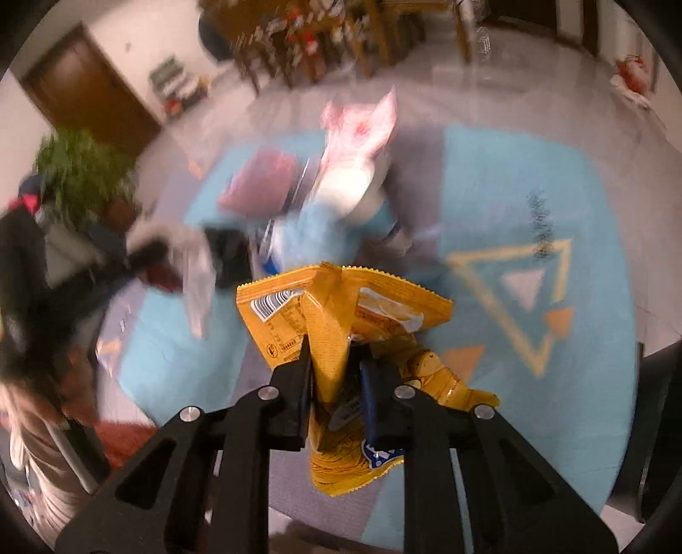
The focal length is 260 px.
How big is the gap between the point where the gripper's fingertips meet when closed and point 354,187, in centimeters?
12.2

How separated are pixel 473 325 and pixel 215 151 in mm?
1543

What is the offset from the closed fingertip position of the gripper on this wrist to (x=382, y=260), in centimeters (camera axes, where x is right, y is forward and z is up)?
(4.2, 12.6, 5.3)

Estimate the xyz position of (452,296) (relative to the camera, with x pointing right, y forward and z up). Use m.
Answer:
(0.102, 0.219, -0.017)

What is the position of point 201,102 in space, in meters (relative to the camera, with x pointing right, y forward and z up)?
(-1.538, 2.170, 1.976)

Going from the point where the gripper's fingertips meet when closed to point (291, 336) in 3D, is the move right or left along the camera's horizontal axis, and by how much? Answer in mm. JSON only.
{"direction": "left", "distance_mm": 23}

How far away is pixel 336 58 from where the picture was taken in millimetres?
1405

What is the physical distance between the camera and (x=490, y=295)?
0.681ft

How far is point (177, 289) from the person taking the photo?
0.612 feet

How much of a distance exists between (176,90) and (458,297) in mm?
3461

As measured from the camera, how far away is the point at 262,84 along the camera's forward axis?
1.63 metres

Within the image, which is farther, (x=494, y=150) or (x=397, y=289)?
(x=494, y=150)

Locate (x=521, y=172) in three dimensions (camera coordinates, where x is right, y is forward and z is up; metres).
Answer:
(0.228, 0.248, 0.130)

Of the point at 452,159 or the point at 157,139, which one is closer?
the point at 452,159

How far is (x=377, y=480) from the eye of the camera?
0.17m

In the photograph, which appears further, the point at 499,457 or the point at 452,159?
the point at 452,159

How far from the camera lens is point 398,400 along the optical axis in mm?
75

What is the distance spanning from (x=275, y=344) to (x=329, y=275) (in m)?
0.04

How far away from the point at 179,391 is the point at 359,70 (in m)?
1.72

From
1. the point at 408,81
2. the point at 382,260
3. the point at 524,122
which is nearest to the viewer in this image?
the point at 382,260

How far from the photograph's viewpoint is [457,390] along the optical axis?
10.8 centimetres

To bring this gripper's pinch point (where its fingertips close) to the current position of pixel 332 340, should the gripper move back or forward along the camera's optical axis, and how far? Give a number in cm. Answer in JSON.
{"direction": "back", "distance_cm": 3.0}

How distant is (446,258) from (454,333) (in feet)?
0.24

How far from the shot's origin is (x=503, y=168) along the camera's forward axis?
0.847ft

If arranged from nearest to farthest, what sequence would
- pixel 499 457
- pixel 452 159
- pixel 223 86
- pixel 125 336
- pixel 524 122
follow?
1. pixel 499 457
2. pixel 452 159
3. pixel 125 336
4. pixel 524 122
5. pixel 223 86

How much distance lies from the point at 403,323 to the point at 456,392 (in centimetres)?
4.5

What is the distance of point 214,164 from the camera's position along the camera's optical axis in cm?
47.8
